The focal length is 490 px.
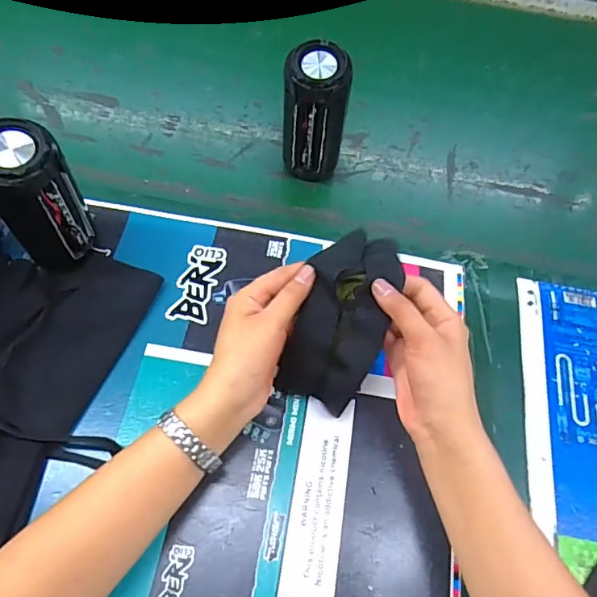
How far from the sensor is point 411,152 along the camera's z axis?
0.58m

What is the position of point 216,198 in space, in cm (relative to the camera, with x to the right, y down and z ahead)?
(-8.9, -10.8, 52.8)

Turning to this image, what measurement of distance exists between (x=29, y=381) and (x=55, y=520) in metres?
0.13

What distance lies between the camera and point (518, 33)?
690 mm

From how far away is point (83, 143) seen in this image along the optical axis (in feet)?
1.77

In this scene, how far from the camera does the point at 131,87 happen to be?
0.59m

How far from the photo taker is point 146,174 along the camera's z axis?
0.54 meters

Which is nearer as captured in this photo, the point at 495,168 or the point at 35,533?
the point at 35,533

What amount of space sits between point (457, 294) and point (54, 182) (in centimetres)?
37.8

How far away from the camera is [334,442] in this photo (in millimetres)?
415

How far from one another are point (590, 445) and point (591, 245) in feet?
0.73

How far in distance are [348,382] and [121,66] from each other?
495 millimetres

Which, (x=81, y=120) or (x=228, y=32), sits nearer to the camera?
(x=81, y=120)

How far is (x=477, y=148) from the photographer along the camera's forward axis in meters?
0.60

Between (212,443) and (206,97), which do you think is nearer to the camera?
(212,443)

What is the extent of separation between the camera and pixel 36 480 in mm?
386

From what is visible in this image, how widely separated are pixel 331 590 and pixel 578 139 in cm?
58.3

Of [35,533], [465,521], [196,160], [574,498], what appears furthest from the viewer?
[196,160]

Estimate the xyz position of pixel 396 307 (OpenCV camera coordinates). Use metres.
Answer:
(0.076, 0.007, 0.377)

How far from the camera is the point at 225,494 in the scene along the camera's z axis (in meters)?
0.39

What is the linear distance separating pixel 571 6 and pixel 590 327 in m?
0.54

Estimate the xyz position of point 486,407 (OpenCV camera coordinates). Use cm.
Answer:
(17.0, 9.9, 44.0)

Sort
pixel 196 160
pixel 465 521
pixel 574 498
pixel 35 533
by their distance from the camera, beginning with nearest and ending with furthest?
pixel 35 533 → pixel 465 521 → pixel 574 498 → pixel 196 160
